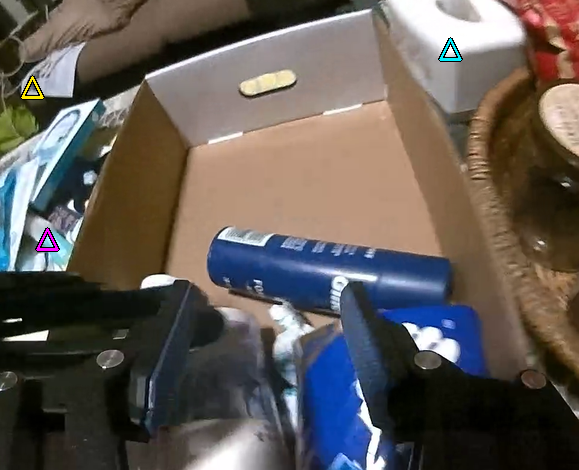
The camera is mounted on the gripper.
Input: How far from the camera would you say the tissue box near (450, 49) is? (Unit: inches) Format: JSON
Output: {"estimate_in": 10.6}
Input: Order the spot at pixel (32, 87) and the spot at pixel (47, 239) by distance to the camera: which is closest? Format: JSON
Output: {"estimate": "spot at pixel (47, 239)"}
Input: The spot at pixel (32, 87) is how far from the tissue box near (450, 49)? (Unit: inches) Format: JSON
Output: {"estimate_in": 51.1}
